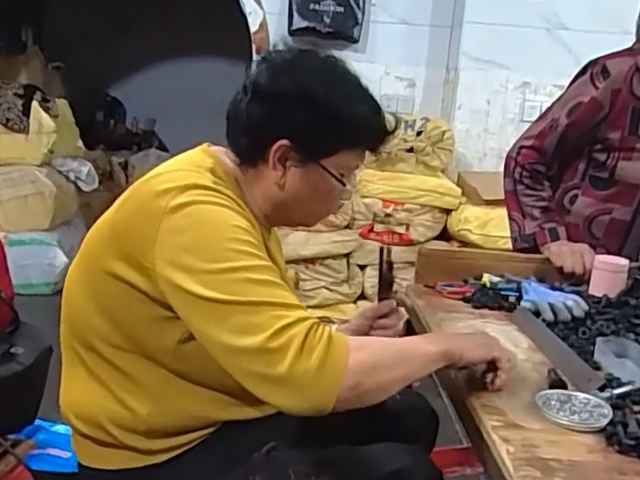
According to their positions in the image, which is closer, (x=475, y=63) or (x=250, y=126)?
(x=250, y=126)

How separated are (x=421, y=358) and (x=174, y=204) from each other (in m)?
0.359

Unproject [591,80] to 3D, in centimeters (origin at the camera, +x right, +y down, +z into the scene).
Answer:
(55.6, -32.7, 118.6)

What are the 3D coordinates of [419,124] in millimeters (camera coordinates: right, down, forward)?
(393, -454, 2279)

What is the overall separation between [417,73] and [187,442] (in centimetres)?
216.2

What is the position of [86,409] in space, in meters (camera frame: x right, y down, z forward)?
(-0.313, 0.227, 0.773)

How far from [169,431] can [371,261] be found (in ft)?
5.405

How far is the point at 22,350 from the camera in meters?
0.909

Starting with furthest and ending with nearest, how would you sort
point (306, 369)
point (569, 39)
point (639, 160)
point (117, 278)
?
1. point (569, 39)
2. point (639, 160)
3. point (117, 278)
4. point (306, 369)

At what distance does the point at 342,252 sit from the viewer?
7.659ft

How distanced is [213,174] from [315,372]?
0.323 metres

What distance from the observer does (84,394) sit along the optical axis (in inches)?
30.61

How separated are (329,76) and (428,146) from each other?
1.582 metres

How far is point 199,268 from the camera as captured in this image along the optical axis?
2.248ft

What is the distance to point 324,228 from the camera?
234.3 centimetres

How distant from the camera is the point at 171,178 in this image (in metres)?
0.752

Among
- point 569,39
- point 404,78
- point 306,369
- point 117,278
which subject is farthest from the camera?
point 404,78

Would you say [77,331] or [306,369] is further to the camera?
[77,331]

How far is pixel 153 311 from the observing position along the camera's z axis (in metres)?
0.748

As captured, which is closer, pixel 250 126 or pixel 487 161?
pixel 250 126

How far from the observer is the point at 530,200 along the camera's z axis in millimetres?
1299

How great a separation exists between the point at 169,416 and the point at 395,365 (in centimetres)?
31.0

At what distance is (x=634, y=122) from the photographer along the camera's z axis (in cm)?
117.9
